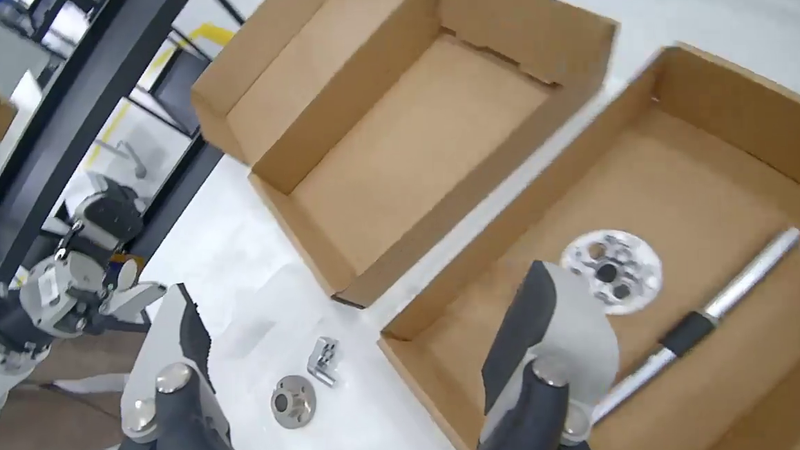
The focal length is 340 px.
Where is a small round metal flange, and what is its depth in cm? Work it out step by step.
Location: (289, 401)
Edges: (293, 375), (293, 428)
Size in the image = 428 - 375 = 53 px
Real size ≈ 5.4 cm
Distance = focal length · real size / size in the image = 340 · 5.4 / 53 = 34.6 cm
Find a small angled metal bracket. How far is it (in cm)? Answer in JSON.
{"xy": [325, 361], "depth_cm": 35.8}
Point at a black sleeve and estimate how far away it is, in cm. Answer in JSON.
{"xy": [688, 334], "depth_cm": 22.9}
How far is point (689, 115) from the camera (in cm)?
26.3
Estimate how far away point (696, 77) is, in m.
0.239
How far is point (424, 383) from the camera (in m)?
0.262
